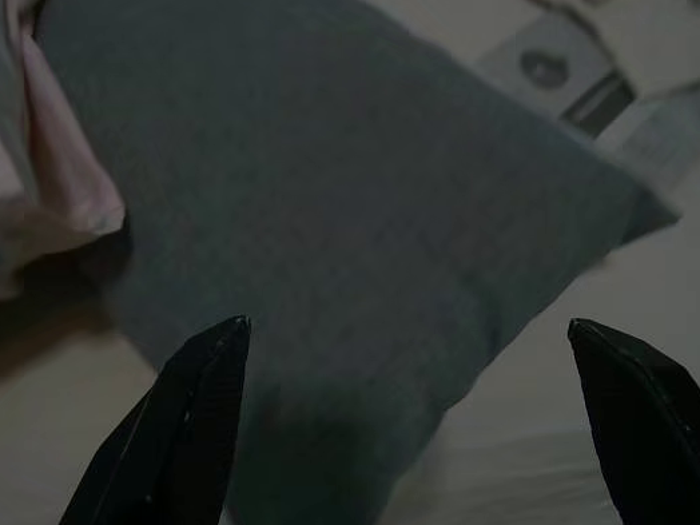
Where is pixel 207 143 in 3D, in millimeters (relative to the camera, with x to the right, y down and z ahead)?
(-72, -60, 279)

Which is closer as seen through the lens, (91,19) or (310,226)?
(310,226)

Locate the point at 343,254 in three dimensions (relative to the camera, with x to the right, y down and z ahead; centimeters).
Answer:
(-0.3, -0.3, 25.7)

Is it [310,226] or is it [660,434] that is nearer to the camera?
[660,434]

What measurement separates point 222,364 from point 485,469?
1.010 ft

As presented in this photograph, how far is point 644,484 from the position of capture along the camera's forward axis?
0.082 m

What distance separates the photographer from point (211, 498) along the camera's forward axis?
0.086 metres

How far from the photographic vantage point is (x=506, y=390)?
13.94 inches

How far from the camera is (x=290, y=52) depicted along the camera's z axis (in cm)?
31.9

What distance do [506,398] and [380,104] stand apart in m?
0.202

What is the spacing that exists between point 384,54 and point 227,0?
0.113 m

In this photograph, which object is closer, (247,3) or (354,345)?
(354,345)

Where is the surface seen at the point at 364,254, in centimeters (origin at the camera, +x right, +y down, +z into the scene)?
(0.7, -0.3, 25.7)

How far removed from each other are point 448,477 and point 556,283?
0.158 meters

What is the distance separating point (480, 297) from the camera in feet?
0.848

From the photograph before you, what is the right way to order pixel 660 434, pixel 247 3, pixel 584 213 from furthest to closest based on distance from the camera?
pixel 247 3 → pixel 584 213 → pixel 660 434

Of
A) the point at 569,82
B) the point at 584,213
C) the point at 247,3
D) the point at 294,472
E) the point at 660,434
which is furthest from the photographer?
the point at 569,82

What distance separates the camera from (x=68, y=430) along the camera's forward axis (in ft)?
1.069

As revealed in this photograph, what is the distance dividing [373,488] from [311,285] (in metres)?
0.093

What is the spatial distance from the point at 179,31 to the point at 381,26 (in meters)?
0.123

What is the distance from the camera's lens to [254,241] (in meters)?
0.259

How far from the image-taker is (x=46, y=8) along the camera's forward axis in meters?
0.328

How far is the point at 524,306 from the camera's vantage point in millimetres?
270
